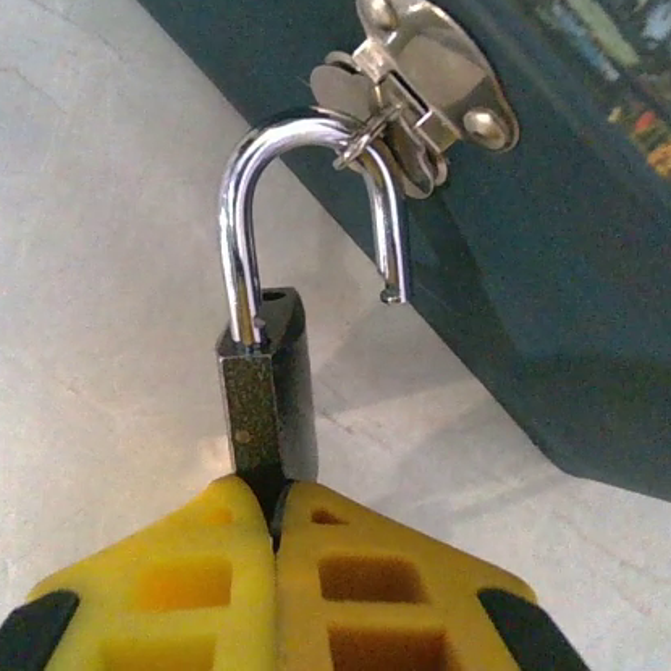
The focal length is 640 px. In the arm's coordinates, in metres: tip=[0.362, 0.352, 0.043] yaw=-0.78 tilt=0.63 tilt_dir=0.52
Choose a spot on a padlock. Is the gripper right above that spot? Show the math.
Padlock: pixel (269, 372)
Where the gripper would land: (246, 493)
Gap right in the picture ≈ -0.002 m
Gap up in the picture ≈ 0.022 m
Picture right, in the arm's axes = (cos(yaw), sin(yaw)) = (cos(-0.78), sin(-0.78)) = (0.711, -0.703)
Picture up, in the arm's axes = (-sin(yaw), cos(yaw)) = (0.703, 0.711)
Move = gap right × picture right + gap up × picture up = -0.002 × (0.711, -0.703) + 0.022 × (0.703, 0.711) = (0.014, 0.017) m
Target = tip + move = (0.362, 0.352) + (0.014, 0.017) = (0.376, 0.369) m
Distance to move = √(0.014² + 0.017²) = 0.022 m
Lined up (within 0.02 m)? 0.022 ≥ 0.02, so no
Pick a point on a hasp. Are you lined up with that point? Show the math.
Hasp: pixel (421, 57)
Where the gripper would land: (246, 493)
Gap right in the picture ≈ 0.009 m
Gap up in the picture ≈ 0.054 m
Picture right, in the arm's axes = (cos(yaw), sin(yaw)) = (cos(-0.78), sin(-0.78)) = (0.711, -0.703)
Picture up, in the arm's axes = (-sin(yaw), cos(yaw)) = (0.703, 0.711)
Move = gap right × picture right + gap up × picture up = 0.009 × (0.711, -0.703) + 0.054 × (0.703, 0.711) = (0.044, 0.032) m
Target = tip + move = (0.362, 0.352) + (0.044, 0.032) = (0.406, 0.384) m
Distance to move = √(0.044² + 0.032²) = 0.054 m
Lined up (within 0.02 m)? 0.054 ≥ 0.02, so no
